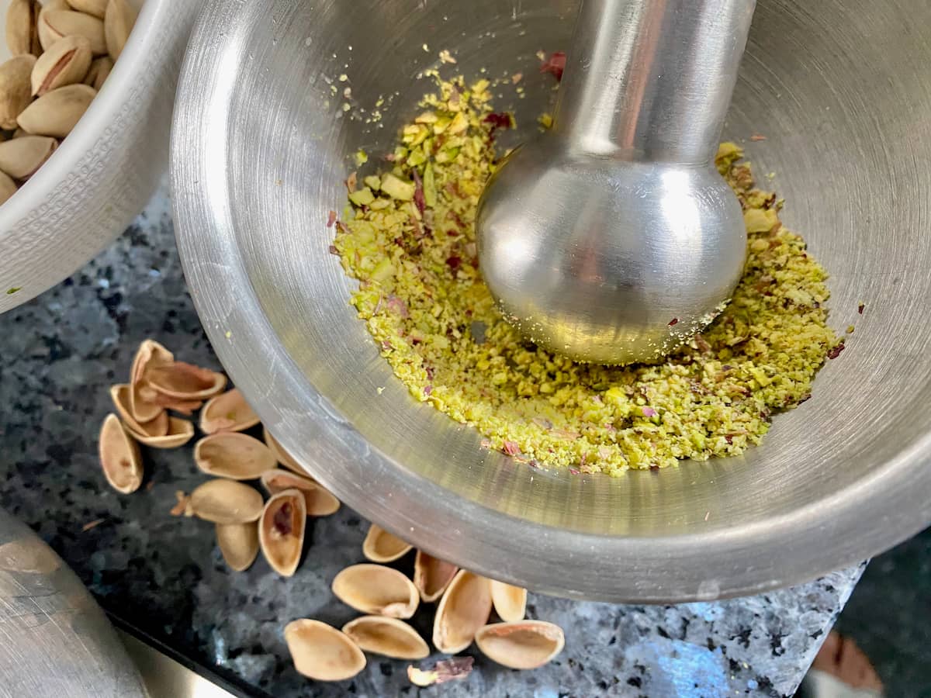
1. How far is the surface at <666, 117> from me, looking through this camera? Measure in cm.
Estimated at 21.8 centimeters.
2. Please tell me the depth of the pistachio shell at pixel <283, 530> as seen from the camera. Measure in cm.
Looks like 24.3 centimeters.
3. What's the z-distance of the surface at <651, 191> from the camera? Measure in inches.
I'd say 8.7 inches.
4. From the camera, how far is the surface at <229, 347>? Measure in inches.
7.6 inches from the camera.
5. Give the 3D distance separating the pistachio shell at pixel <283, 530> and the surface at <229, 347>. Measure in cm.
The distance is about 6.6 centimeters.
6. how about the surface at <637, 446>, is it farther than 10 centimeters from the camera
Yes.
